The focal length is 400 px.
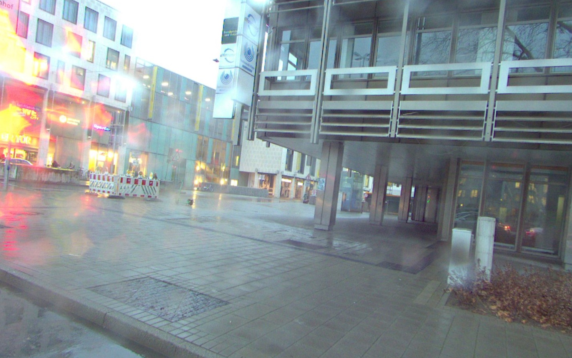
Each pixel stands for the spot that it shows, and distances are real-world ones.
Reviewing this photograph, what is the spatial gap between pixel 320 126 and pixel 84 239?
7803mm

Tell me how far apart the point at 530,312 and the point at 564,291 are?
1.96 feet

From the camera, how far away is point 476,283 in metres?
6.33

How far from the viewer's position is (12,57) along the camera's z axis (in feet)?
34.1

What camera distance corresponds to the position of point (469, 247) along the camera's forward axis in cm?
742

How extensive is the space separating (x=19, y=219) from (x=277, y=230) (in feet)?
23.3

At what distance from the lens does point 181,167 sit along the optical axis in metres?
25.2

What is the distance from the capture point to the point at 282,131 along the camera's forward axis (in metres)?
13.5

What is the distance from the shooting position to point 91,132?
160ft

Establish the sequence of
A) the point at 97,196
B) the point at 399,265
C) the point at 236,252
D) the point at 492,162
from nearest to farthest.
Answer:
1. the point at 236,252
2. the point at 399,265
3. the point at 492,162
4. the point at 97,196

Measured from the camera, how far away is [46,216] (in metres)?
10.3

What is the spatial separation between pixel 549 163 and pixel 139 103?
55.3 meters

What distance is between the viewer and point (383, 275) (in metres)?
7.53

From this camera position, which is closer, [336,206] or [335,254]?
[335,254]

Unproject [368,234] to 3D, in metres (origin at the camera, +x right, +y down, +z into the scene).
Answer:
(2.99, 1.95, 14.33)

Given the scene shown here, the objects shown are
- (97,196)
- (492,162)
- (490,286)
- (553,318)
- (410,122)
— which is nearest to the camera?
(553,318)

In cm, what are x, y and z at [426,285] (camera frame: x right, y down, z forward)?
(248, 182, 699)

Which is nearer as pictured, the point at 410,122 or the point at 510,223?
the point at 410,122

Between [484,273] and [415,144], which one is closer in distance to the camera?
[484,273]

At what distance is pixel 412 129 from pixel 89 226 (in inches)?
379

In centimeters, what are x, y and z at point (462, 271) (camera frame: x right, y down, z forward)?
(330, 167, 741)

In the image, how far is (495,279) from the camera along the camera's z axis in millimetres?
6588

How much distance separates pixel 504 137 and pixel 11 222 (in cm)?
1232
